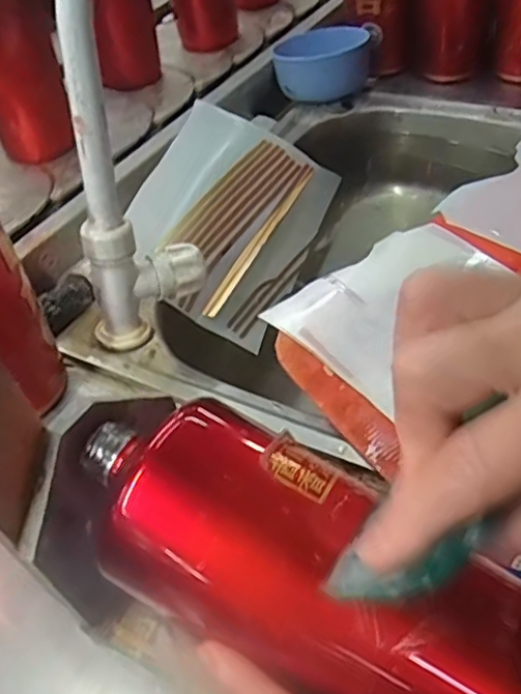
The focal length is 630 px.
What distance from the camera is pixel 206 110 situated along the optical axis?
2.090ft

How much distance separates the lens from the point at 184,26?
75.5cm

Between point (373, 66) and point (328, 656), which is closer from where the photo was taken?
point (328, 656)

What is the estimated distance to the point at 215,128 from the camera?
64.1 centimetres

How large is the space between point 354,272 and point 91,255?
0.657 feet

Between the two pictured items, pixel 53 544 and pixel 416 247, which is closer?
pixel 53 544

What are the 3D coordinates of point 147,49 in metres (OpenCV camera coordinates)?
(-0.125, -0.330, 0.697)

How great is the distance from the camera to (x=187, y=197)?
0.621m

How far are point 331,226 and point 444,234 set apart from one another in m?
0.215

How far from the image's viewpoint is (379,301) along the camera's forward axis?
0.466 meters

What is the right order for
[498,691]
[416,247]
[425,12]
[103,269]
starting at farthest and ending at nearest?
[425,12] > [416,247] > [103,269] > [498,691]

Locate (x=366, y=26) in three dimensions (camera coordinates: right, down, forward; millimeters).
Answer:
(119, -360, 693)

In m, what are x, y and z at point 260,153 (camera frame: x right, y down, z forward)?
(0.000, -0.200, 0.647)

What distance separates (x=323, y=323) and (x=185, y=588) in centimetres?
25.3

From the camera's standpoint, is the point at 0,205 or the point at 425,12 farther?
the point at 425,12

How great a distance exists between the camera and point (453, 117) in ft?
2.212

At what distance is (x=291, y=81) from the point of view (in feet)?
2.262

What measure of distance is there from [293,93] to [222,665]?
0.618 metres

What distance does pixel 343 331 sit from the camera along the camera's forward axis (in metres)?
0.452

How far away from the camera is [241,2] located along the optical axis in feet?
2.776

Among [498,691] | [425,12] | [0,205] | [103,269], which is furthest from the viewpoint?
[425,12]

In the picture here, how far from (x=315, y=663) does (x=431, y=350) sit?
130 millimetres

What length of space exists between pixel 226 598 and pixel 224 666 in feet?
0.075
